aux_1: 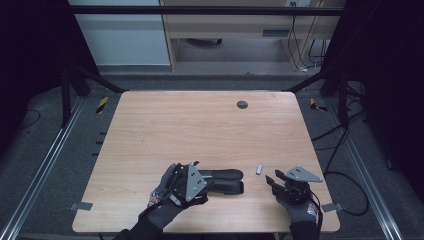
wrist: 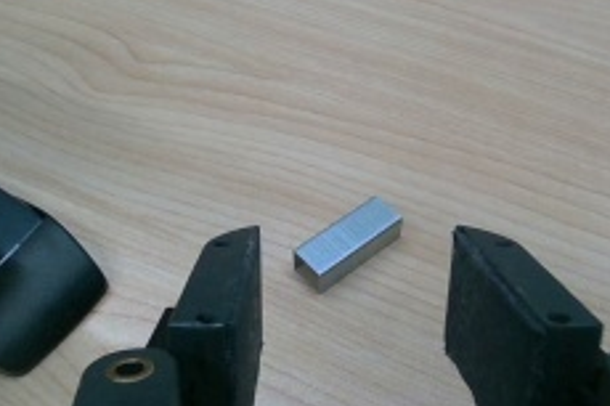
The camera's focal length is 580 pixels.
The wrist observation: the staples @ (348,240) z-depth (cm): 17.7
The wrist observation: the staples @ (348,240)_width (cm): 1.5
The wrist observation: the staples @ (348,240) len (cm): 3.6
